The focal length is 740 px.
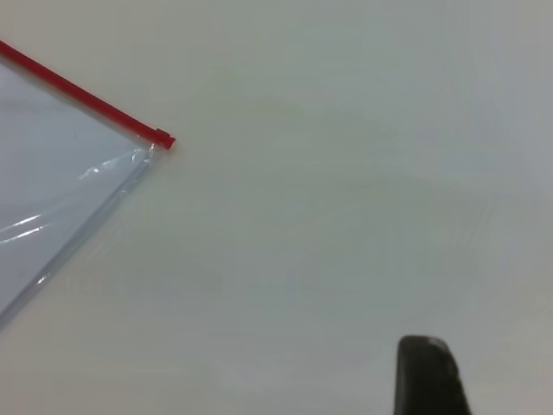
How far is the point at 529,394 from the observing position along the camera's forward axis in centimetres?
47.2

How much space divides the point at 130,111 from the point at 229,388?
0.23 meters

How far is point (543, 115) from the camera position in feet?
1.91

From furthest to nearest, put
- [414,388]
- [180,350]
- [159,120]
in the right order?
[159,120]
[180,350]
[414,388]

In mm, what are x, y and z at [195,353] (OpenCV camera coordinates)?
(-51, 93, 474)

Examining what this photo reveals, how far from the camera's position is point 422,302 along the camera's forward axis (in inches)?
19.65

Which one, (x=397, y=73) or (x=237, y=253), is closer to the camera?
(x=237, y=253)

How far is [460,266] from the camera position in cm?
51.4

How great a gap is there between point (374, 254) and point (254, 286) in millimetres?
87

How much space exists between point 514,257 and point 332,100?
0.18 metres

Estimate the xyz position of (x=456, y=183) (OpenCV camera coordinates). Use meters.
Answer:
(0.133, -0.018, 0.547)

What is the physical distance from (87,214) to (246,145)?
127mm

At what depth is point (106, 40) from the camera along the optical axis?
0.60 meters

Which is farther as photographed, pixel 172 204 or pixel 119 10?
pixel 119 10

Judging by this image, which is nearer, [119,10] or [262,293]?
[262,293]

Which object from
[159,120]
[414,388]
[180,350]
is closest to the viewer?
[414,388]

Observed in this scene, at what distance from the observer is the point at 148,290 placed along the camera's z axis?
494 mm

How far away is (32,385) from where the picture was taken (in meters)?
0.46

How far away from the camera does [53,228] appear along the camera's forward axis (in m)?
0.51

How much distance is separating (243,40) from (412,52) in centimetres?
14.1

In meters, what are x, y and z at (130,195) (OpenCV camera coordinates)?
(-0.105, -0.008, 0.529)

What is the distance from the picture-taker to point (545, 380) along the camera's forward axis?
47.7 centimetres

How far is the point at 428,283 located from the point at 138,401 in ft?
0.67
